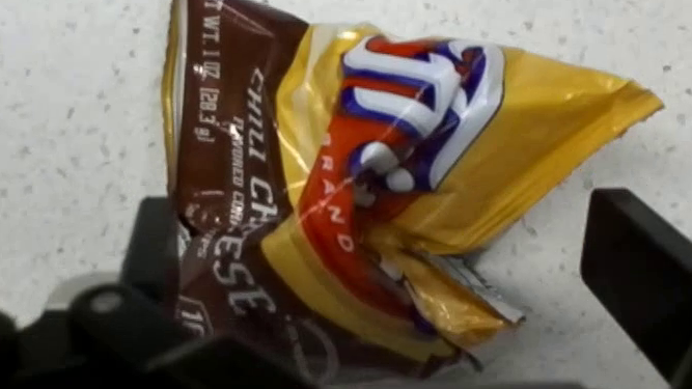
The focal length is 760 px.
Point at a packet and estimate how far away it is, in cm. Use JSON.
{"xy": [367, 147], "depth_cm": 16.4}
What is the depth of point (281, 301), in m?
0.179
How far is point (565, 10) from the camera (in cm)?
22.4
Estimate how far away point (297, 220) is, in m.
0.172
